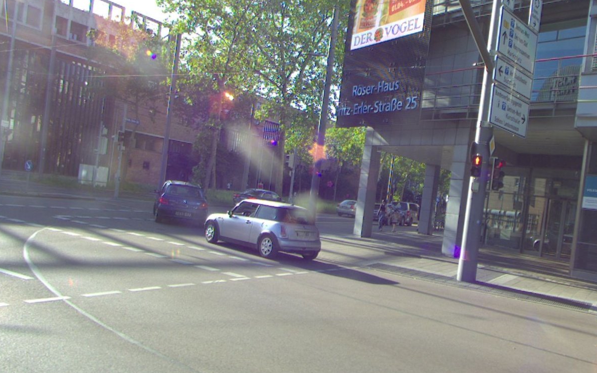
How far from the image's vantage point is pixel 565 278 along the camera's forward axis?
46.2 ft

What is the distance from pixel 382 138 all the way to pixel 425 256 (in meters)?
6.11

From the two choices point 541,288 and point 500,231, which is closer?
point 541,288

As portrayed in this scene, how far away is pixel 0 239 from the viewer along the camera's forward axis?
10277 millimetres

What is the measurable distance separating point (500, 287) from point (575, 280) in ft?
12.9

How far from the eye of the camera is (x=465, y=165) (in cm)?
1693

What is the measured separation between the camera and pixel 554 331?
744 centimetres

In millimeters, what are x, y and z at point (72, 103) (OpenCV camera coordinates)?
(-23676, -8388, 56994)

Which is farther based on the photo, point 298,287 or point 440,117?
point 440,117

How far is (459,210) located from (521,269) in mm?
2896

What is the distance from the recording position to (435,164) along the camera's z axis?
25407 mm

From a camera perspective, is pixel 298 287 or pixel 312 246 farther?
pixel 312 246

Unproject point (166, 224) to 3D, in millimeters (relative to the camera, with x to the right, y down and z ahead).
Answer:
(-4576, 1305, 18227)

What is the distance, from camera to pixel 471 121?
666 inches

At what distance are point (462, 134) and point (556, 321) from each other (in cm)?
980

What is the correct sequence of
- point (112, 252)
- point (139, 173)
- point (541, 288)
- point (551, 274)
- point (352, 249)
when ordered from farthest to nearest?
point (139, 173), point (352, 249), point (551, 274), point (541, 288), point (112, 252)

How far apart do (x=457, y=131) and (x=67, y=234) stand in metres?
12.5

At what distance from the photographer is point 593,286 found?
1298cm

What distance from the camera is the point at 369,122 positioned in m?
19.6

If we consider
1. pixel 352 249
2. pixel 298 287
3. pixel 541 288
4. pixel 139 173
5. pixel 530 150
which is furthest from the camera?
pixel 139 173

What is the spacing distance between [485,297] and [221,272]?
18.8 ft

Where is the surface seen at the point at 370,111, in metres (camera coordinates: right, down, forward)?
(2.88, -2.87, 19.54)

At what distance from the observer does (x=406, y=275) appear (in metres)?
12.6
